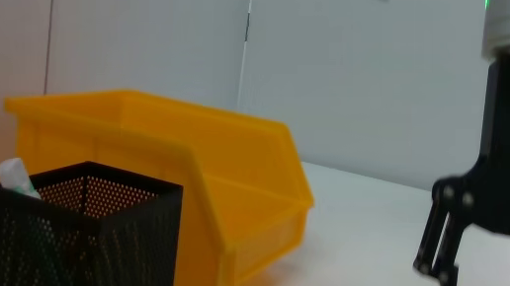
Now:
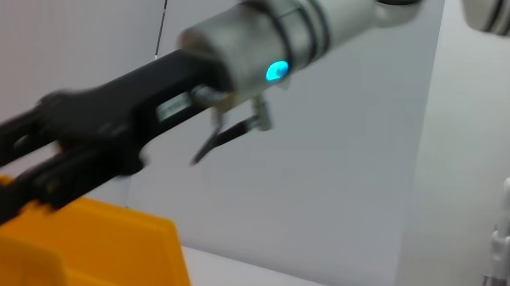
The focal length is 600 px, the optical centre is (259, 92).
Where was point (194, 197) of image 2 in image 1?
[300, 113]
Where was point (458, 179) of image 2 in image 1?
out of view
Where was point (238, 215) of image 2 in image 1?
[344, 128]
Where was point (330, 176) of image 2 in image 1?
[437, 86]
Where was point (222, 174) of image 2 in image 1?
[327, 89]
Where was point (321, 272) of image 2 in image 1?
[430, 181]
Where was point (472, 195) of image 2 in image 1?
out of view
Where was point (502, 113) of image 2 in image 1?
out of view
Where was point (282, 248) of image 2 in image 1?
[389, 158]
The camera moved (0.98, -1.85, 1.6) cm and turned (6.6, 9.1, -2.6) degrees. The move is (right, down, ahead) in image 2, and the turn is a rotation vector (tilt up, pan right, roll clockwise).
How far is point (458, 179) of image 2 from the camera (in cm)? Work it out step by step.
In image 1: out of view, so can't triangulate
Depth ~ 246.7 cm
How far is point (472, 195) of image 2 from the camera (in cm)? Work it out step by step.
In image 1: out of view, so can't triangulate
Depth ~ 245.1 cm
